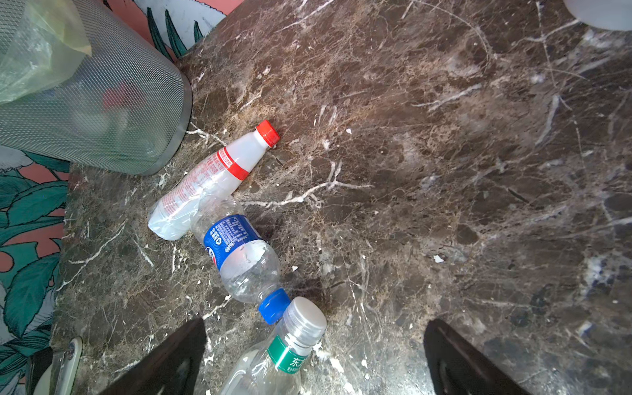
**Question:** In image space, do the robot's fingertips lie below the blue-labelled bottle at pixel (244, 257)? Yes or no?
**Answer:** Yes

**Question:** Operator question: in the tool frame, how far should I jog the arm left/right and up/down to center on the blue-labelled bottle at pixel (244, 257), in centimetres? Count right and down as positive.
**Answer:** -6.7, 5.9

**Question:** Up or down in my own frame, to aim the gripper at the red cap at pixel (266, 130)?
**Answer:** up

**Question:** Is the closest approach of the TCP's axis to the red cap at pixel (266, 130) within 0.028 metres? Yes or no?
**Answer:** No

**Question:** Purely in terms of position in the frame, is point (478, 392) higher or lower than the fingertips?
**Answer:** Lower

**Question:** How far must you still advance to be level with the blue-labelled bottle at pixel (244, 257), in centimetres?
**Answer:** 11.8

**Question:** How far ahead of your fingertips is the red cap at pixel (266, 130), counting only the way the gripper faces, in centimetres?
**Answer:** 22.9

